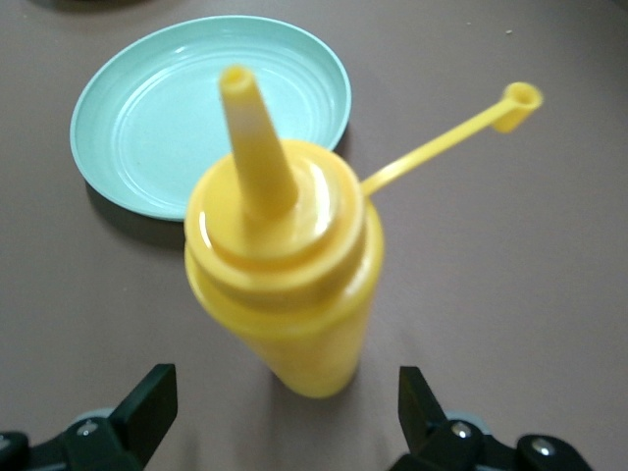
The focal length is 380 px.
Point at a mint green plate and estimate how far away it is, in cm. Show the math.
Position in the image: (147, 108)
Edge pixels: (78, 169), (329, 49)
Span in the image = sqrt((329 - 78)**2 + (169 - 49)**2) = 278 px
Actual span ~ 19.7 cm
Depth = focal length * actual span / span in the image = 380 * 19.7 / 278 = 26.9 cm
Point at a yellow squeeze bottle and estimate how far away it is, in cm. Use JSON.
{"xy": [285, 274], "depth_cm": 7.2}
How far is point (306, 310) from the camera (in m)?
0.078
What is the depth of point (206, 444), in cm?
19.0
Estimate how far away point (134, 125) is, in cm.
28.9
